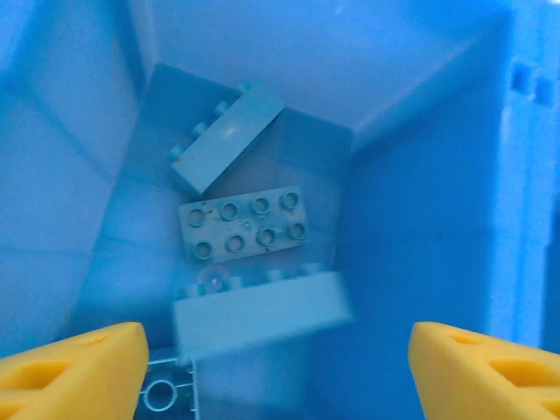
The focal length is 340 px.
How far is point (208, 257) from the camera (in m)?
0.163
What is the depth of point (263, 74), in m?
0.176
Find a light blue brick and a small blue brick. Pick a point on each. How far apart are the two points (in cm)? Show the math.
Light blue brick: pixel (241, 317), depth: about 14.3 cm
Small blue brick: pixel (222, 142), depth: about 16.1 cm
Gap in the image plane: about 7.7 cm
Depth gap = 16.1 - 14.3 = 1.8 cm
Total distance = sqrt(gap in the image plane^2 + depth gap^2) = sqrt(7.7^2 + 1.8^2) = 7.9 cm
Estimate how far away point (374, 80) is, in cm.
16.2
